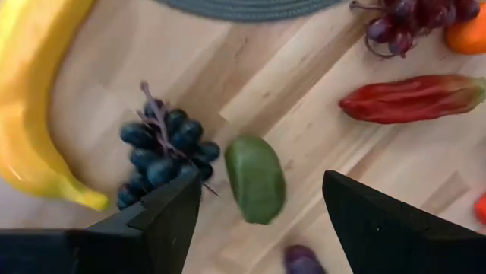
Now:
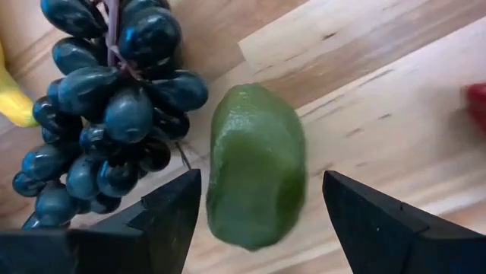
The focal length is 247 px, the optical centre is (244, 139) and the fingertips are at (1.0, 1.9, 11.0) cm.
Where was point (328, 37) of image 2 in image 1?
[266, 96]
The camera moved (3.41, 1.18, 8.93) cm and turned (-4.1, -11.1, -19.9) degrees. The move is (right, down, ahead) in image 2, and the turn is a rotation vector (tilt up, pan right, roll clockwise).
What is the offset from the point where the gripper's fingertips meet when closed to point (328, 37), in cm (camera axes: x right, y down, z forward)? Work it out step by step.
In image 1: (266, 96)
Lens distortion: small
Corrected for the turn = (266, 96) rotated by (4.1, 11.1, 19.9) degrees = (333, 95)
Disparity in y = 95 − 37 = 58 px
Pixels from centre = 95 − 139 = -44 px
Depth = (focal length × move down − pixels from centre × move ahead) ÷ disparity = (247 × 1.18 − (-44) × 8.93) ÷ 58 = (291.46 − (-392.92)) ÷ 58 = 684.38 ÷ 58 = 11.8 cm
Right of the camera = (x − centre x) × depth ÷ focal length = (328 − 244) × 11.8 ÷ 247 = 4.0 cm
Down from the camera = (y − centre y) × depth ÷ focal length = (37 − 139) × 11.8 ÷ 247 = -4.9 cm
Offset = (right, down, depth) − fingertips = (4.0, -4.9, 11.8) − (1.0, 1.9, 11.0) = (3.0, -6.8, 0.8) cm
Between the fingers? no
